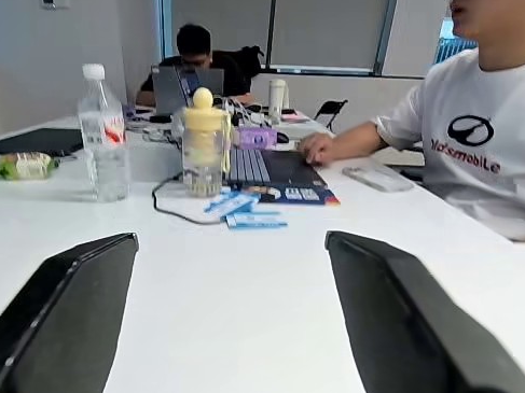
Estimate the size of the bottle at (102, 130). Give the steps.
Actual size ≈ 23.2 cm
Edges: (93, 64), (112, 200)
Size in pixels = √((112 − 93)² + (200 − 64)²) = 137 px
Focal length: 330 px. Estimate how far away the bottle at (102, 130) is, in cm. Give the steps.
Depth = focal length × actual size ÷ size in pixels = 330 × 23.2 ÷ 137 = 55.9 cm
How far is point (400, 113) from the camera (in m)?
0.965
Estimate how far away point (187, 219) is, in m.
0.557
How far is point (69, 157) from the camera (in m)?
0.867
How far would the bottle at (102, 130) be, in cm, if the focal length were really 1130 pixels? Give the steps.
Depth = focal length × actual size ÷ size in pixels = 1130 × 23.2 ÷ 137 = 191.4 cm
